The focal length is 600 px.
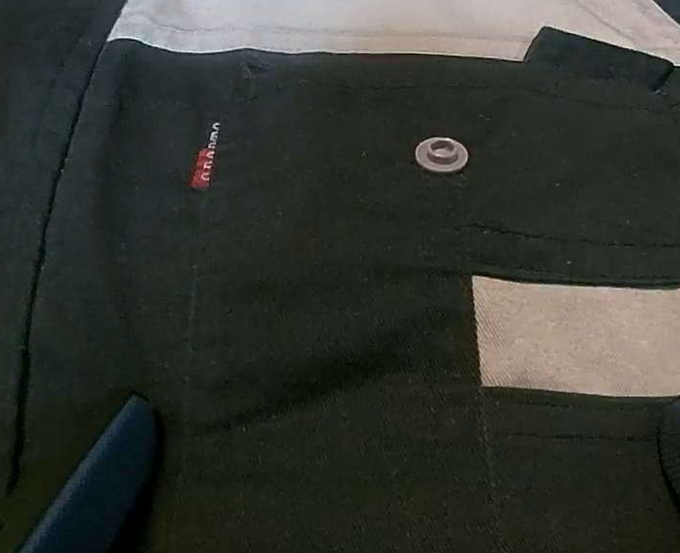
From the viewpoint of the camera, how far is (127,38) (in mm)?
82

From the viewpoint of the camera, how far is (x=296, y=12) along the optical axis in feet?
0.287

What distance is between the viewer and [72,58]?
78 millimetres

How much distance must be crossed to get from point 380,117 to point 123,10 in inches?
1.93

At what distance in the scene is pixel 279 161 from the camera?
0.069 m

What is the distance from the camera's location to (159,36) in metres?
0.083

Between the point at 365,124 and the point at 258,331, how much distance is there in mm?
30

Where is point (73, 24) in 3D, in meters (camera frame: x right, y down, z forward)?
(-0.044, -0.039, 0.082)

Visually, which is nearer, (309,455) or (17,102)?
(309,455)

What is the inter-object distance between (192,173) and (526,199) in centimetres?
4.0

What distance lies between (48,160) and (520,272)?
2.31 inches

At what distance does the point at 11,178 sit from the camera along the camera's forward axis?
6.7 centimetres

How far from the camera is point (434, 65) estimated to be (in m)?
0.078

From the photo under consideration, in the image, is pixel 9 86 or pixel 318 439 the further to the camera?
pixel 9 86

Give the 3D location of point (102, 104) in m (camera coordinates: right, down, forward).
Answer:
(-0.033, -0.023, 0.074)

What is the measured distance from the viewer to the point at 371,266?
0.061 meters

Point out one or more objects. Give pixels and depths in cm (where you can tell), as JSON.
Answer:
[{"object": "black work jacket", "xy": [338, 282], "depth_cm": 6.0}, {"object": "grey reflective strip", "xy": [627, 334]}]
